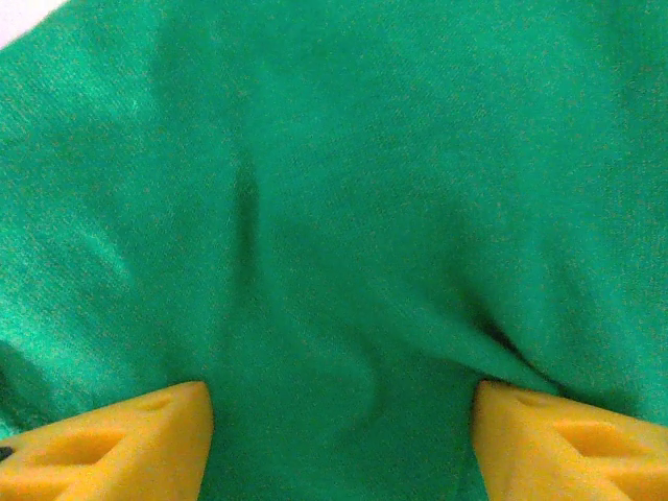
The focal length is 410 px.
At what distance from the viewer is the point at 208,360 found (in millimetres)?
88

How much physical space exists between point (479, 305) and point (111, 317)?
78mm

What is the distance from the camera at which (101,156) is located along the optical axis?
0.086 metres

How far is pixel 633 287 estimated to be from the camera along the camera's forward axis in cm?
8.2

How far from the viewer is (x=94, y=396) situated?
8.7cm

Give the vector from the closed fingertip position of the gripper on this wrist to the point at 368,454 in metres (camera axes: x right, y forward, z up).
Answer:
(0.006, -0.004, -0.010)

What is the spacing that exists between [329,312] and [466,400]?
0.035 m

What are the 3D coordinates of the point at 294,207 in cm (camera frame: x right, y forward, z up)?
(-0.8, 8.3, 0.9)

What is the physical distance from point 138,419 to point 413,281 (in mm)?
58

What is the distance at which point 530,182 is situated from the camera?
82 mm

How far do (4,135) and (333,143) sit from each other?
68 millimetres

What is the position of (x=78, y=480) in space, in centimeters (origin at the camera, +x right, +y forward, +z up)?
(-3.6, 5.7, -3.2)

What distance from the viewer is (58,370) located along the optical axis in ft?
0.283

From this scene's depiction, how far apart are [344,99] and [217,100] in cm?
2.7

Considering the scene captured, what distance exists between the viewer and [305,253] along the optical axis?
0.085 meters

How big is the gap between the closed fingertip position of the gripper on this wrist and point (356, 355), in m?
0.016

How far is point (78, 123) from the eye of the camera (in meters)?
0.085

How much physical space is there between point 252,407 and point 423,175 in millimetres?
61

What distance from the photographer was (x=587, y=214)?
0.268 feet

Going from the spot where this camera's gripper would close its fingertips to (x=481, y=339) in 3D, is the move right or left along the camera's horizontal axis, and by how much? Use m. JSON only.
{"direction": "right", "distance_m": 0.029}

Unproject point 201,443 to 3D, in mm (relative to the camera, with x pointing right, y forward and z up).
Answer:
(-30, 91, -43)
